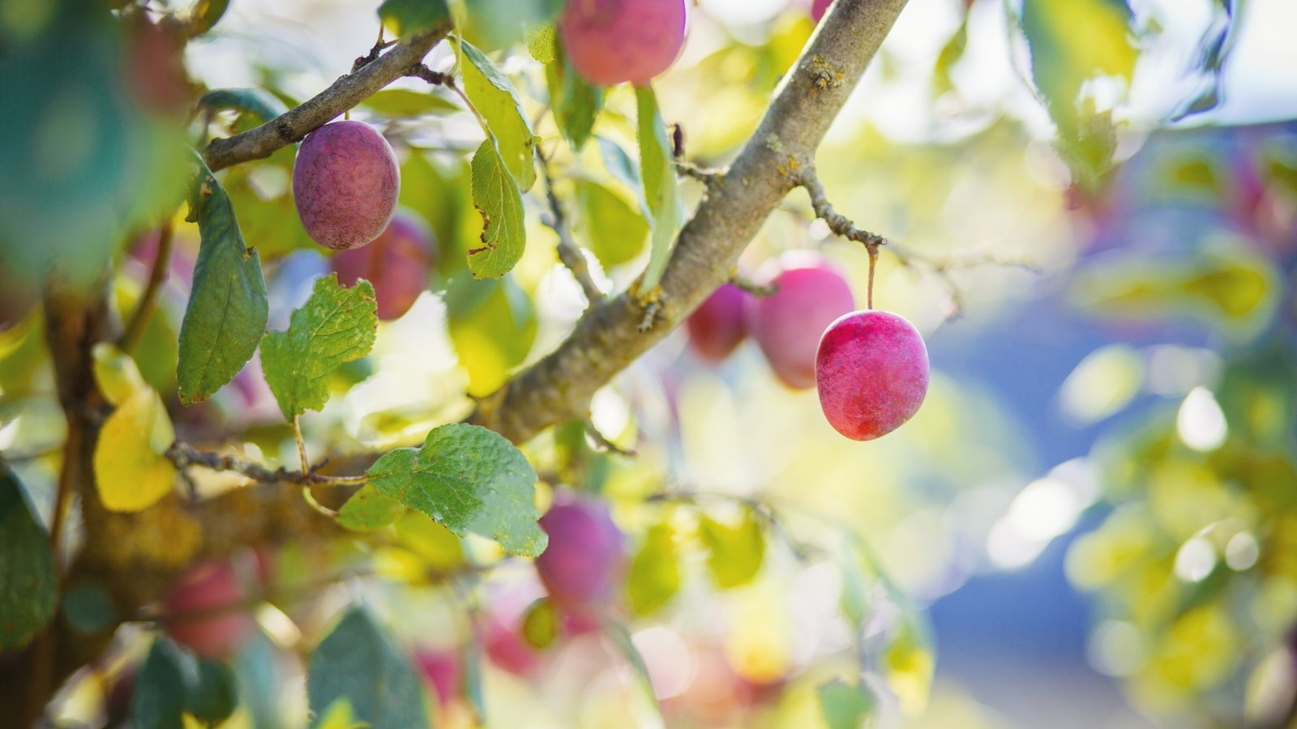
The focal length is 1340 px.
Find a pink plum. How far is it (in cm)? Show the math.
Pixel: (797, 313)
Edge pixels: (780, 379), (812, 252)
Size in the image = sqrt((812 - 780)**2 + (379 - 252)**2) = 131 px
Real size ~ 4.8 cm
Distance from the camera = focal length * real size / size in the image = 1340 * 4.8 / 131 = 49.1 cm
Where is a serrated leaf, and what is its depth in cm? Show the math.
Pixel: (218, 297)
Edge pixels: (200, 157), (211, 396)
Size in the image = sqrt((211 - 200)**2 + (396 - 157)**2) = 239 px
Real size ~ 6.0 cm
Distance from the camera = focal length * real size / size in the image = 1340 * 6.0 / 239 = 33.6 cm
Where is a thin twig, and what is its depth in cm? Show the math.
Pixel: (250, 467)
Edge pixels: (165, 454), (362, 483)
Size in the image = sqrt((362 - 165)**2 + (483 - 454)**2) = 199 px
Real size ~ 6.0 cm
Distance from the camera = focal length * real size / size in the image = 1340 * 6.0 / 199 = 40.4 cm
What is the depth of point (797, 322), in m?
0.486
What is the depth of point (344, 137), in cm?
34.7
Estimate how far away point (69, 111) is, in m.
0.263
